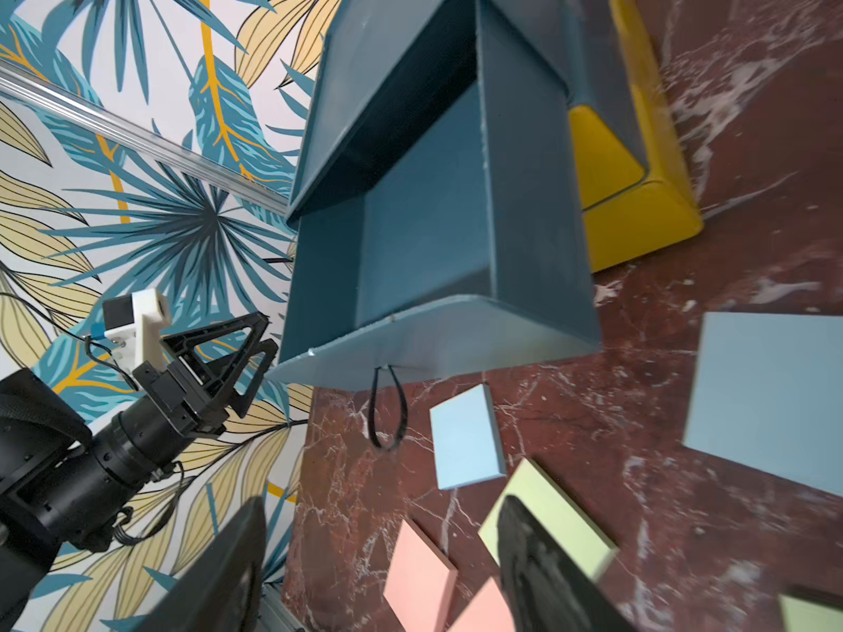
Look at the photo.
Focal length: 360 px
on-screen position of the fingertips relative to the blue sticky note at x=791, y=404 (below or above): Below
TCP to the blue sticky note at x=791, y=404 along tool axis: 81 millimetres
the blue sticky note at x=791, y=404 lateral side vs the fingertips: Right
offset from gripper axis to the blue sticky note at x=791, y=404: Right by 208 millimetres, down by 32 millimetres
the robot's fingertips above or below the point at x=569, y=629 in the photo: Above
